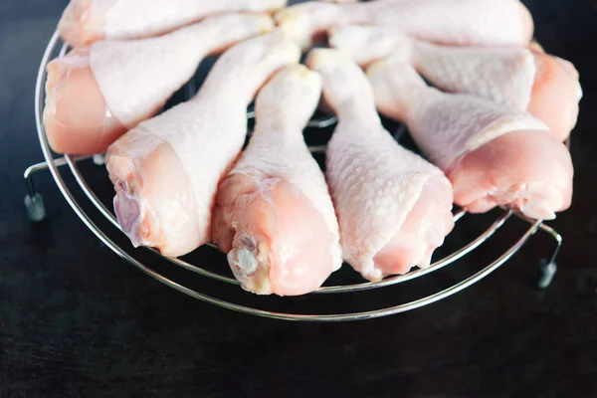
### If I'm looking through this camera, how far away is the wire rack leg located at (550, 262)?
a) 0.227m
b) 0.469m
b

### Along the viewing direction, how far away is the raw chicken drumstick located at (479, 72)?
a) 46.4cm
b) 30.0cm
a

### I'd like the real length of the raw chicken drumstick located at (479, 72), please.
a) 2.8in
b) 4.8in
b

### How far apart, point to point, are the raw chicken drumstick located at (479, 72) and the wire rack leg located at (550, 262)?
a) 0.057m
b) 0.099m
b

